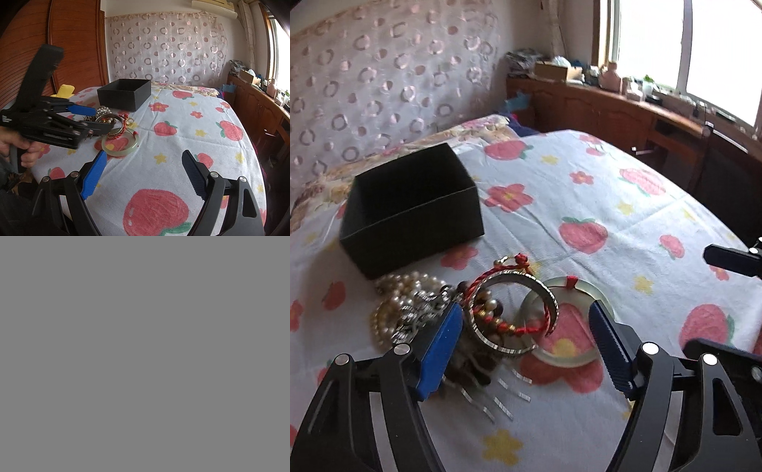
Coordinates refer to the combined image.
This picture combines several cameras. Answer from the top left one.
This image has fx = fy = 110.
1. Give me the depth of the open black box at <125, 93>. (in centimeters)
27.3 cm or so.
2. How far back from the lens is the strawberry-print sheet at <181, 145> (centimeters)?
19.3 cm or so.
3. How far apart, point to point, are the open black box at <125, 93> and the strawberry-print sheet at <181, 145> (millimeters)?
About 181 mm, straight-line.
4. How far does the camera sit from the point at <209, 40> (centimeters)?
About 133.0 cm.
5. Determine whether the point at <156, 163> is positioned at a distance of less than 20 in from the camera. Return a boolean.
true
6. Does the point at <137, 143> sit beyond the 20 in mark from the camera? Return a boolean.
false
